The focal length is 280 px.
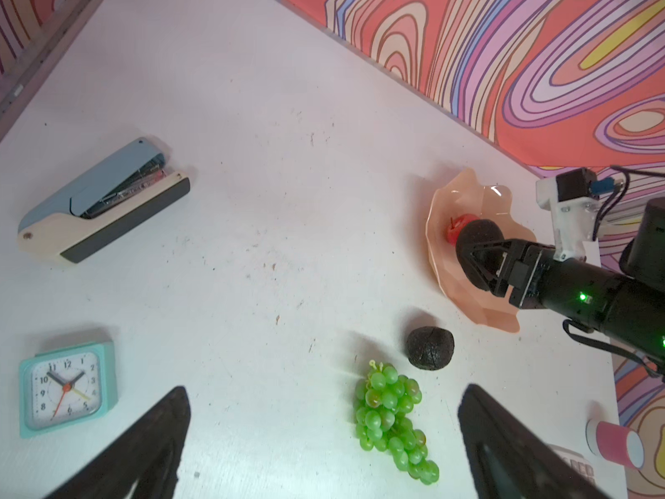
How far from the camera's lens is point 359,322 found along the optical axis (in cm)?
40.3

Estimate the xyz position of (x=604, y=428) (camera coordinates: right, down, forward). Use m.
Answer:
(0.516, 0.317, 0.551)

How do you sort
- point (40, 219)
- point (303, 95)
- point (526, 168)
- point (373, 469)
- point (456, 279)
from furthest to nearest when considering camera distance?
point (526, 168)
point (456, 279)
point (303, 95)
point (373, 469)
point (40, 219)

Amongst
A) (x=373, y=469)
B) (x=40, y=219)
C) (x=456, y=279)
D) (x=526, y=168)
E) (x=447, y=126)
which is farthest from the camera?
(x=526, y=168)

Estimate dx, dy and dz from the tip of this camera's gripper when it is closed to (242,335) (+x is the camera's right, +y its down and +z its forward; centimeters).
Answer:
(-10.4, 4.7, 23.8)

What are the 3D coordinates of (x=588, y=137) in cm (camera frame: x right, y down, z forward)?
(55.6, -22.8, 62.3)

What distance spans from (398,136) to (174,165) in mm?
377

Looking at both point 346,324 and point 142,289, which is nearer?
point 142,289

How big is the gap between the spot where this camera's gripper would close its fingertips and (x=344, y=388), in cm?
30.5

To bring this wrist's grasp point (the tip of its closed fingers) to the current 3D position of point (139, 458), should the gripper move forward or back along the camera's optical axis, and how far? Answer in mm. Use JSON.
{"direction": "back", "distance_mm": 26}

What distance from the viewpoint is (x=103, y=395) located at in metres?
0.244

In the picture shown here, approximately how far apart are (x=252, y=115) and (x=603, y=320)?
0.460 meters

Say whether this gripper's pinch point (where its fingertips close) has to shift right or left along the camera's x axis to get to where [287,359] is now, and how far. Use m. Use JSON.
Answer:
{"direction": "left", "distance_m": 0.053}

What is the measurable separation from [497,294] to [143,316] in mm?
407

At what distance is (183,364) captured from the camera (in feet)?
0.985

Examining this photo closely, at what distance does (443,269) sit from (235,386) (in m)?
0.366

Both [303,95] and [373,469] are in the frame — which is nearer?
[373,469]

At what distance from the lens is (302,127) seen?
1.416 ft

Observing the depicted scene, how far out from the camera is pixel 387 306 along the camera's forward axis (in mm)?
429

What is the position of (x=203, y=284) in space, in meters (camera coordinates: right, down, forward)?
(-0.153, 0.039, 0.325)

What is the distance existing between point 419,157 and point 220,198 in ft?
1.210

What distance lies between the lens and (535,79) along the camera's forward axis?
0.539 m

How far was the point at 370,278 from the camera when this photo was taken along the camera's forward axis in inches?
16.80

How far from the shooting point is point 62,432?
0.816ft

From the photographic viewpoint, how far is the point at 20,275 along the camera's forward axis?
257mm

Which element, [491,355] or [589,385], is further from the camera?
[589,385]

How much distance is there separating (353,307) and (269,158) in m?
0.234
